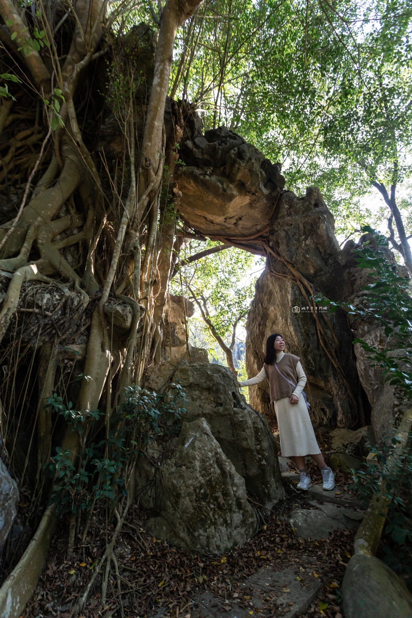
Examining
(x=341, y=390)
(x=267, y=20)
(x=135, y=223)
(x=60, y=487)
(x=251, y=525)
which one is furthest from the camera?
(x=267, y=20)

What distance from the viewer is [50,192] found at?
12.1ft

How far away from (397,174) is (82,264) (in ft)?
27.1

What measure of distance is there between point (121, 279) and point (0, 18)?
386 centimetres

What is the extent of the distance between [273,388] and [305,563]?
159 centimetres

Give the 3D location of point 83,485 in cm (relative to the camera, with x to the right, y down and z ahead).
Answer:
(-94, 136, 259)

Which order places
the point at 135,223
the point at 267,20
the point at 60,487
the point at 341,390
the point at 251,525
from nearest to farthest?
the point at 60,487, the point at 251,525, the point at 135,223, the point at 341,390, the point at 267,20

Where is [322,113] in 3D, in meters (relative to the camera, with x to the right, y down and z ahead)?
(2.23, -3.76, 6.45)

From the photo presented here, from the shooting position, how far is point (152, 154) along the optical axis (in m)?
3.98

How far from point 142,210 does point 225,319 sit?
537 cm

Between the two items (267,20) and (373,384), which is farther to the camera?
(267,20)

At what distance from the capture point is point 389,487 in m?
2.31

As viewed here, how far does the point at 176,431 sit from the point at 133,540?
0.90m

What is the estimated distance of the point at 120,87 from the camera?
14.1 feet

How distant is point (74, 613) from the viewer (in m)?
1.90

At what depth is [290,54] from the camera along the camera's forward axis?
6.02 m

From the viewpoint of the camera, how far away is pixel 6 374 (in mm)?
2670

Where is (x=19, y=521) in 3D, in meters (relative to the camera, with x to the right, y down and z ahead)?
(-1.27, 1.45, 2.30)

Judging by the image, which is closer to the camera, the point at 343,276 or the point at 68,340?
the point at 68,340

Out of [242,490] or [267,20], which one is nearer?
[242,490]

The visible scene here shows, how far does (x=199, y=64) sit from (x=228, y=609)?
793cm

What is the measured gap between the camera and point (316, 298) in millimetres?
2867

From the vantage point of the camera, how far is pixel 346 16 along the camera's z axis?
227 inches
